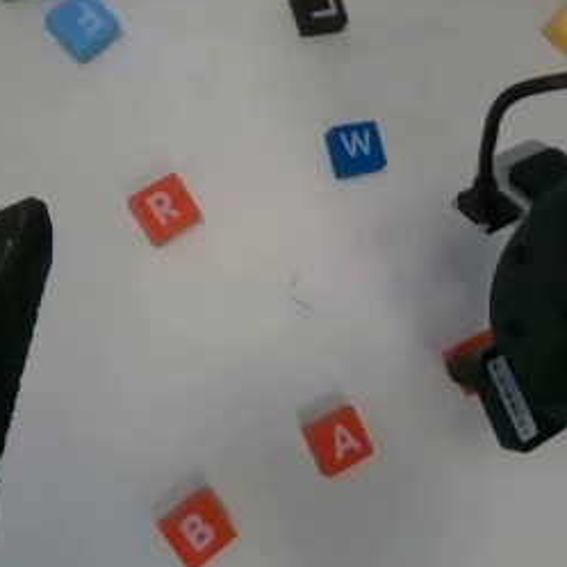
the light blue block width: 1.3 in
